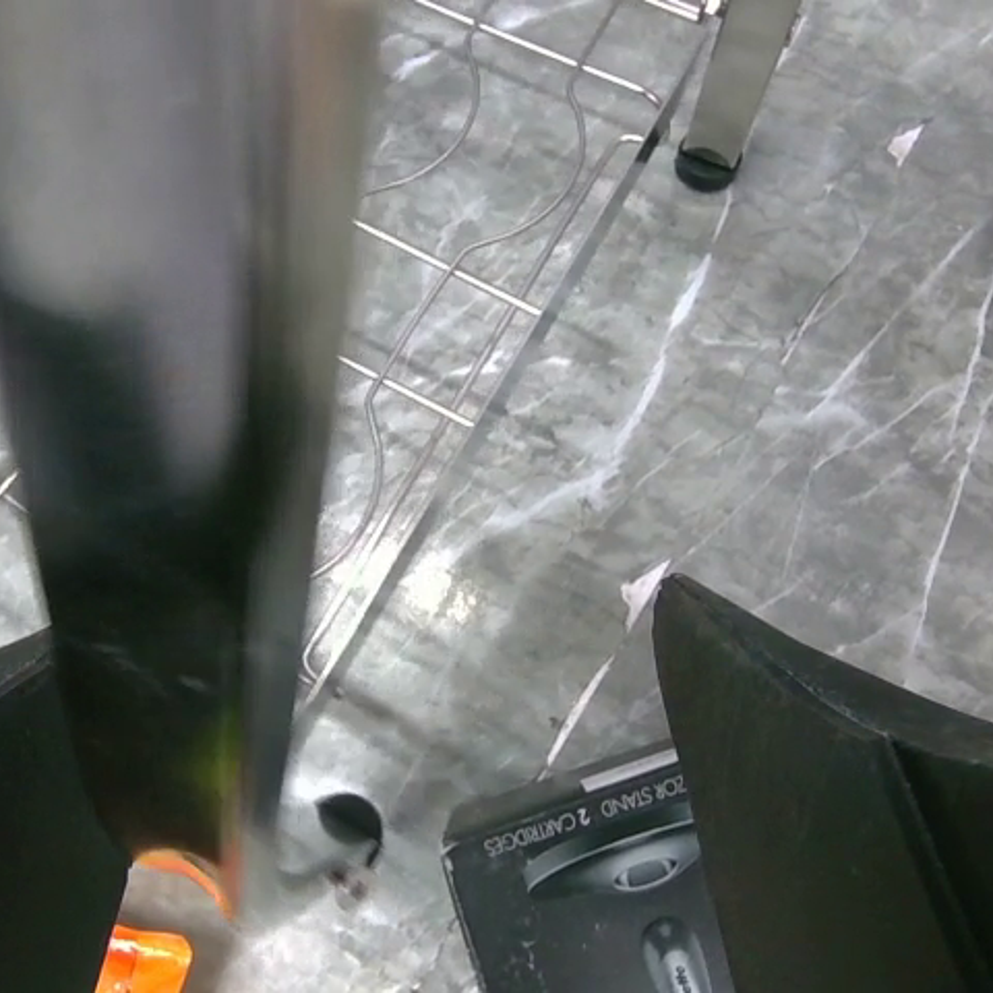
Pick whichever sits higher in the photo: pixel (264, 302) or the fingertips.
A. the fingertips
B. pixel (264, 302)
B
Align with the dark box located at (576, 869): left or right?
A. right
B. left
A
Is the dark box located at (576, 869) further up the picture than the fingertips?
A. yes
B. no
B
